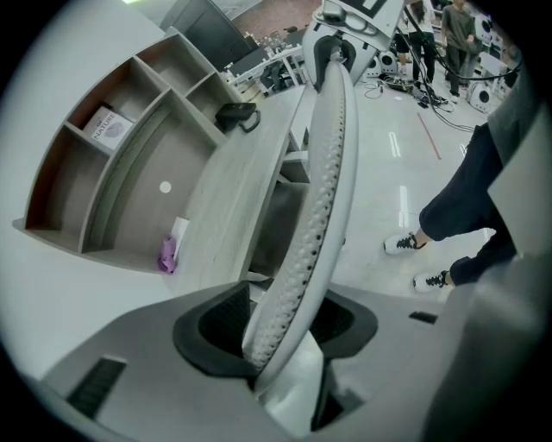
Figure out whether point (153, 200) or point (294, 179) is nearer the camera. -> point (153, 200)
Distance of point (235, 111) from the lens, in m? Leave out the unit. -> 0.532
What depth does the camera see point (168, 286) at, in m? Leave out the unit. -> 0.403
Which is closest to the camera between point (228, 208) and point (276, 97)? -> point (228, 208)
